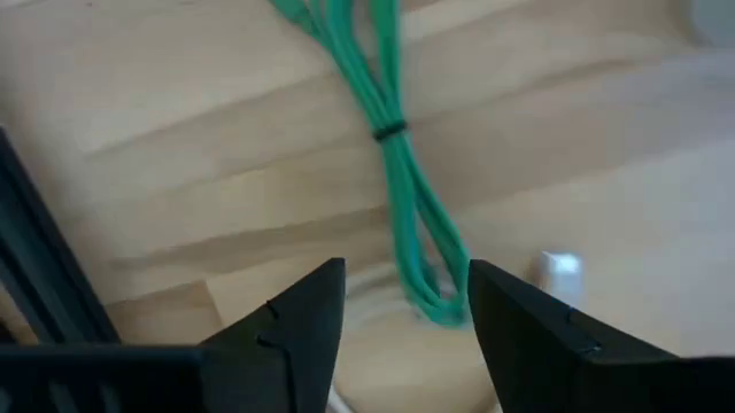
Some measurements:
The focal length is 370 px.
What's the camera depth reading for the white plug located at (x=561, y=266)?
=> 19.3 centimetres.
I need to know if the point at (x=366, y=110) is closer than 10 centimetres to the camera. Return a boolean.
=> False
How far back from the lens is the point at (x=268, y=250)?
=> 19.2 centimetres.
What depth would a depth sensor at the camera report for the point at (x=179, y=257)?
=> 19.2 centimetres.
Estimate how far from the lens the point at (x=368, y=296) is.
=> 20.0 centimetres.
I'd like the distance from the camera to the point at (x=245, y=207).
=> 18.5 centimetres.
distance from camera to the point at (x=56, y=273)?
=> 18.4 centimetres.
